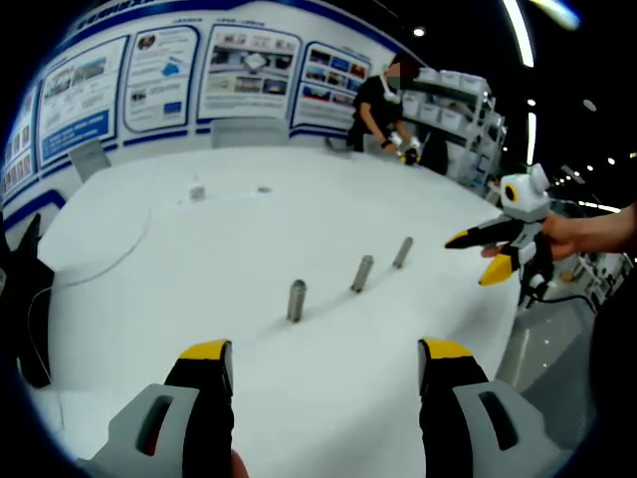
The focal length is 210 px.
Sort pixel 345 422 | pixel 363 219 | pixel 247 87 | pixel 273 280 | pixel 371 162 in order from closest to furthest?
pixel 345 422
pixel 273 280
pixel 363 219
pixel 371 162
pixel 247 87

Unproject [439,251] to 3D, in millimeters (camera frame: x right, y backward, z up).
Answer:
(263, -422, -18)

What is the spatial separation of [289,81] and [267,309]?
2.309 meters

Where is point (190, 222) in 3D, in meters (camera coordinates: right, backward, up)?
(-0.242, -0.336, 0.039)

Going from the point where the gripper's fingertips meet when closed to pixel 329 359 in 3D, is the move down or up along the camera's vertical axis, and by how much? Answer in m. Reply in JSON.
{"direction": "down", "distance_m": 0.060}

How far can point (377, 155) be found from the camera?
1444 millimetres

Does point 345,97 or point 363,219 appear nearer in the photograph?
point 363,219

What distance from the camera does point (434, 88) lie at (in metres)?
1.799

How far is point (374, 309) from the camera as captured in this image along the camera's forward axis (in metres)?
0.259

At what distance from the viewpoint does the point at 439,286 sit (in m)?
0.319

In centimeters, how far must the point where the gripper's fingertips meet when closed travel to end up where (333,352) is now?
10.2

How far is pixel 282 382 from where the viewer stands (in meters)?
0.162

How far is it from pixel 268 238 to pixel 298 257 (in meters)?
0.065

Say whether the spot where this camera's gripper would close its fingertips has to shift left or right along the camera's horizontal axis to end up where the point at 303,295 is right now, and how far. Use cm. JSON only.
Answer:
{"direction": "left", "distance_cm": 2.1}

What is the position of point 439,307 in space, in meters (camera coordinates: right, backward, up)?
(0.180, -0.278, -0.098)

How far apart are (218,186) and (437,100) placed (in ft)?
13.016

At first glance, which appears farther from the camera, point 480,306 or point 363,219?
point 363,219

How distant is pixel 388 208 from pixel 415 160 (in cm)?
110.8

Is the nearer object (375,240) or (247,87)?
(375,240)

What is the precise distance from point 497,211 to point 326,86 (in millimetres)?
2144

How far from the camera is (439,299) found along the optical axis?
29.3 cm

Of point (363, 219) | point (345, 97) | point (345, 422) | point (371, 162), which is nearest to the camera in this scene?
point (345, 422)

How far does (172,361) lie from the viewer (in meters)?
0.145

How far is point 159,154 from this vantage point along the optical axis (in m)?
1.434

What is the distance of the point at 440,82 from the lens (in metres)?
1.583

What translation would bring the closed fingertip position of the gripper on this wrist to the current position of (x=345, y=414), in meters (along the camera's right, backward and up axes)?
(0.018, -0.028, -0.096)

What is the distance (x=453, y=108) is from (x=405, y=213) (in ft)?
11.581
